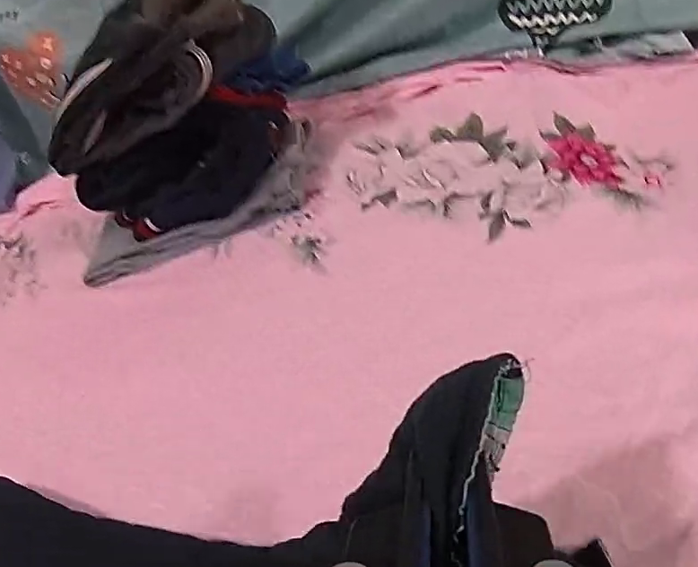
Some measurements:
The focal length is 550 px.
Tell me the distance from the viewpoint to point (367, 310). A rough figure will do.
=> 0.37 m
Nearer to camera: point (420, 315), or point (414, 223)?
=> point (420, 315)
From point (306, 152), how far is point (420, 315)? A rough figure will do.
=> 0.27 m
